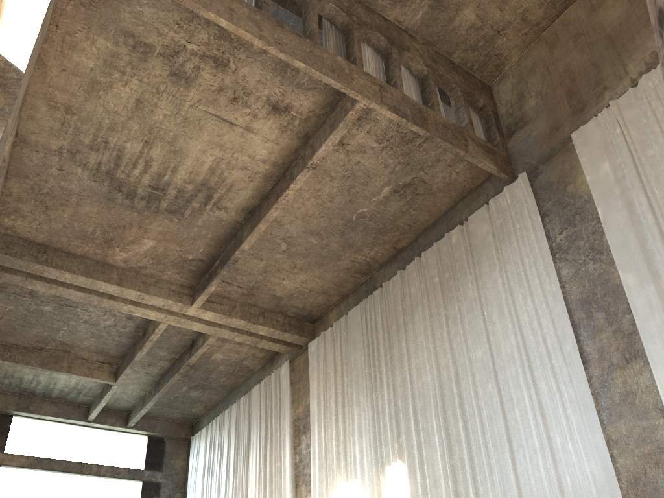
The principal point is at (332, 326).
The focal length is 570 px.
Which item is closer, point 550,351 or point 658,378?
point 658,378

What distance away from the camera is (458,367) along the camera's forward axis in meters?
10.7

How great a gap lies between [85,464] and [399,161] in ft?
52.0

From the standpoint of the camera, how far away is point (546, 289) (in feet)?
30.9

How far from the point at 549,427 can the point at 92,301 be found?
1073cm

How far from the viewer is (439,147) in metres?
10.8

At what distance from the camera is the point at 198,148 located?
10.6 m

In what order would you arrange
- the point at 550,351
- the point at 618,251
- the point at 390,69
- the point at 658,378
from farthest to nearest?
the point at 390,69 → the point at 550,351 → the point at 618,251 → the point at 658,378

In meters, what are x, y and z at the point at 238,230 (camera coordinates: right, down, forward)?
(-2.08, -2.12, 12.65)

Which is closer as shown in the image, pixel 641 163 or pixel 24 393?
pixel 641 163

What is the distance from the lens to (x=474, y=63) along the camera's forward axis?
1176cm

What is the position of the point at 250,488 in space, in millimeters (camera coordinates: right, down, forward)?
(-2389, 4772, 16731)

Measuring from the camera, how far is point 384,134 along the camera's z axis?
10477 mm

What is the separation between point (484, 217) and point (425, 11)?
4027mm

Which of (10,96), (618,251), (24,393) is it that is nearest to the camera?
(10,96)

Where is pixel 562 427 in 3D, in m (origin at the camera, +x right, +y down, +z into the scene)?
(3.45, 1.52, 8.52)

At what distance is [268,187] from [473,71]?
4945 mm

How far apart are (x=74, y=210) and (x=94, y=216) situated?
0.40 m

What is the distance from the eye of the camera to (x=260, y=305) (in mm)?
15379

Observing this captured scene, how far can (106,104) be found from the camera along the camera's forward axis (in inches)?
381

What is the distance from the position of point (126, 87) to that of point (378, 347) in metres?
7.27

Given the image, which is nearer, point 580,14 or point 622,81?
point 622,81

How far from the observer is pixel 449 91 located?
37.5ft
